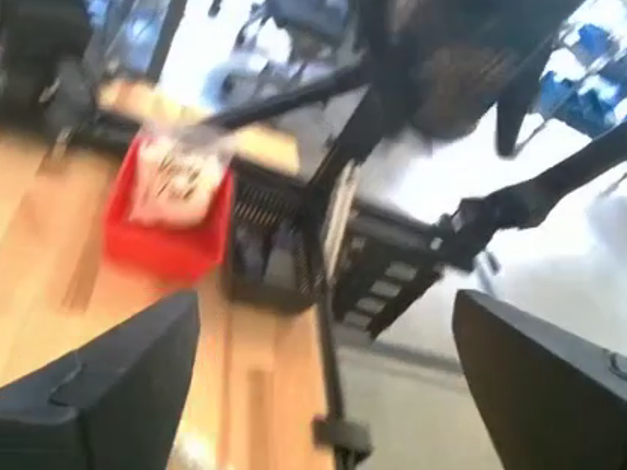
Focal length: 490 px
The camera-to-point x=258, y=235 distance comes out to 55.8 cm.
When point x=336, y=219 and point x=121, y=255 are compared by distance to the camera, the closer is point x=121, y=255.
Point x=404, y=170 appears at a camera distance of 294.5 cm.
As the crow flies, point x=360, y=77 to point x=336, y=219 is 16.6 cm.
